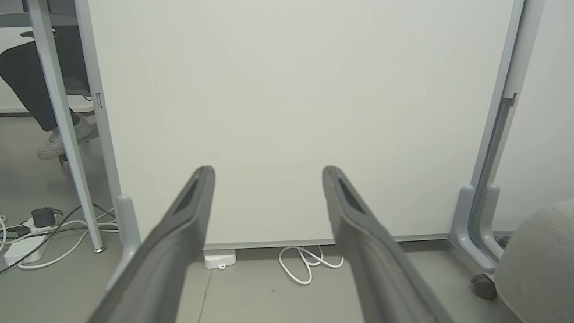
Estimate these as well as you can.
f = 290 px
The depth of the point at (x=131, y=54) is 62.1 centimetres.
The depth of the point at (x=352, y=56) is 66.9 centimetres.
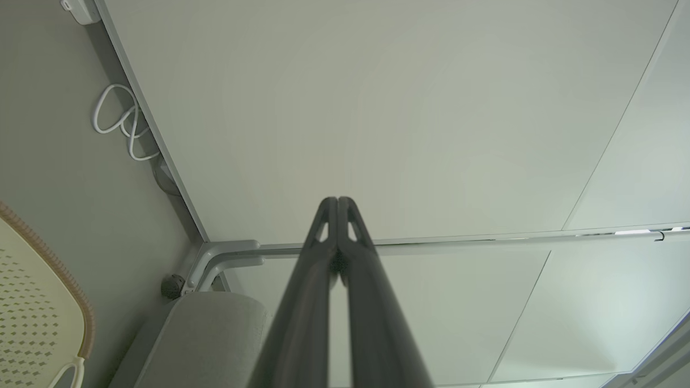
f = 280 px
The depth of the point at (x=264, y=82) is 62.6 centimetres.
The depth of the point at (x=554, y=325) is 122.2 centimetres.
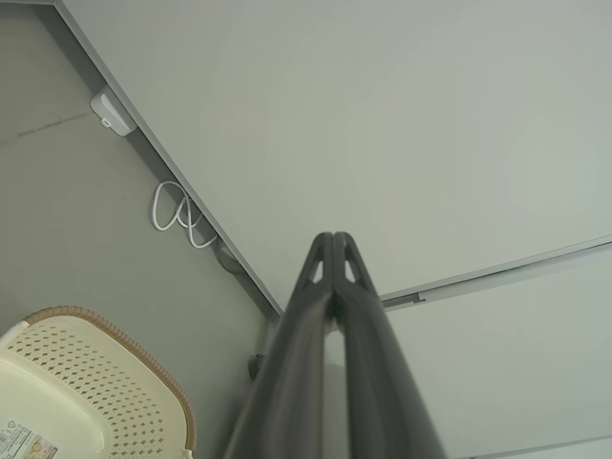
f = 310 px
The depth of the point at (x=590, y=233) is 71.2 centimetres.
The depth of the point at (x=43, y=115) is 59.3 centimetres.
